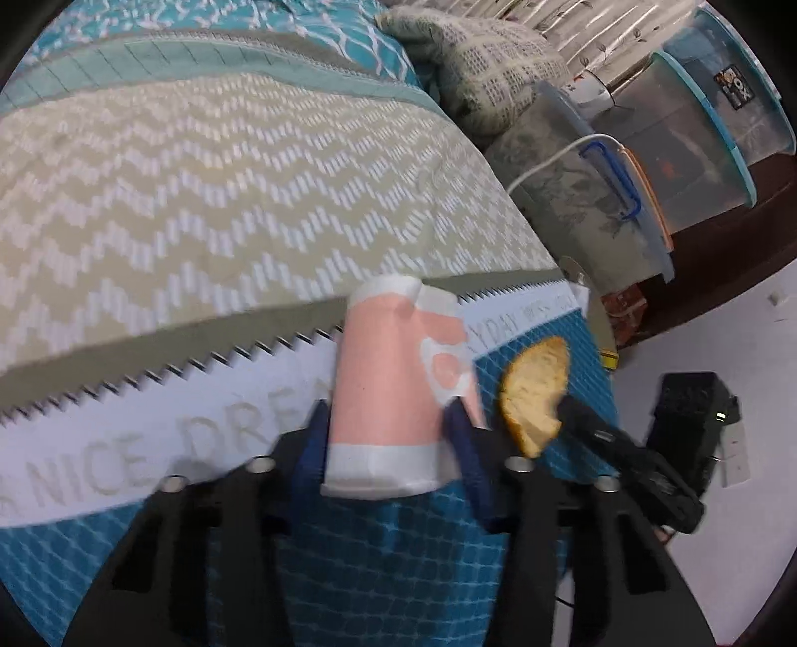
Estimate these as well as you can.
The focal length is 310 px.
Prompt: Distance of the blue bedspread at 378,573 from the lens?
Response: About 0.107 meters.

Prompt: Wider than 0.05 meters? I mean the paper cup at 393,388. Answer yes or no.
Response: Yes.

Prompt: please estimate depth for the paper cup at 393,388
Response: About 0.113 meters.

